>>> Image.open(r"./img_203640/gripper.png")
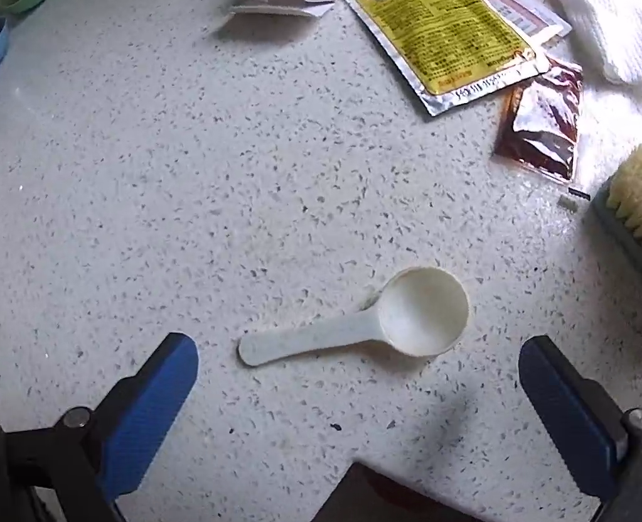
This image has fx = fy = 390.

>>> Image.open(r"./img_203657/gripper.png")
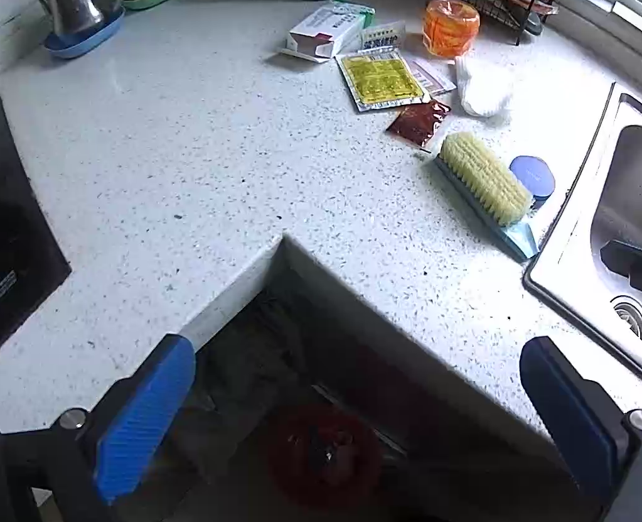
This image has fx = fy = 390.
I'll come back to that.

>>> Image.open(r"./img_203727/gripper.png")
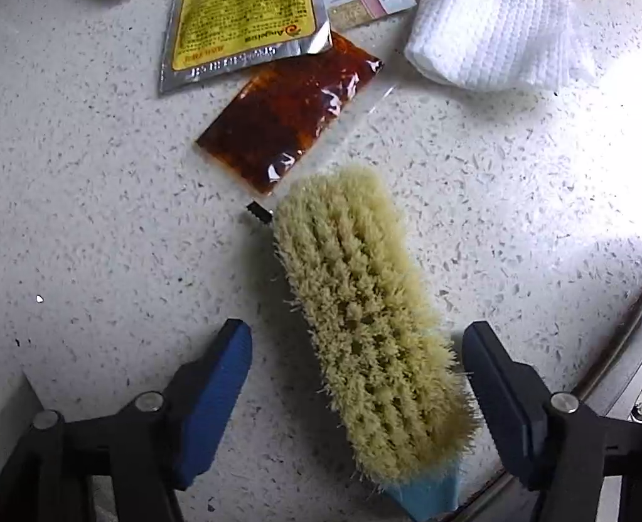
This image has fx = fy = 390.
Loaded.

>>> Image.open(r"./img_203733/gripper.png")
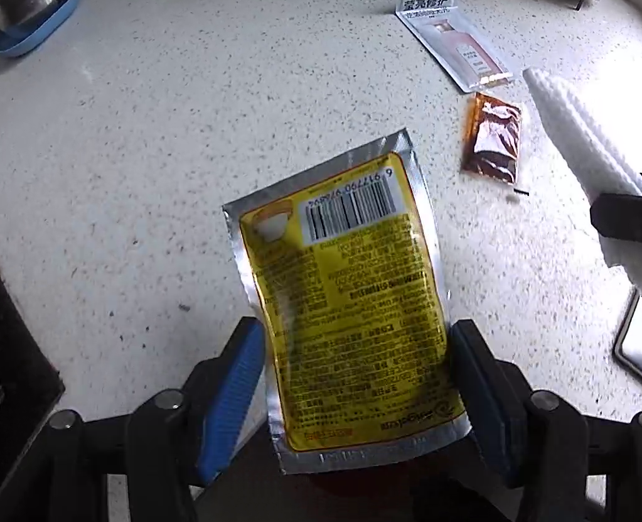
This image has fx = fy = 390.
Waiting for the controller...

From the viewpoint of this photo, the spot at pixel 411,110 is 0.238m away.
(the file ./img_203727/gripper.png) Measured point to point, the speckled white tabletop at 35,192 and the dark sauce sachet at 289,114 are 0.125m apart.
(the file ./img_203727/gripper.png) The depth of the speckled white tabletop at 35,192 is 0.142m.
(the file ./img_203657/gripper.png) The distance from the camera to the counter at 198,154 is 0.303m.
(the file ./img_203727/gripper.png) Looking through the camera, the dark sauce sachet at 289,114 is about 0.131m away.
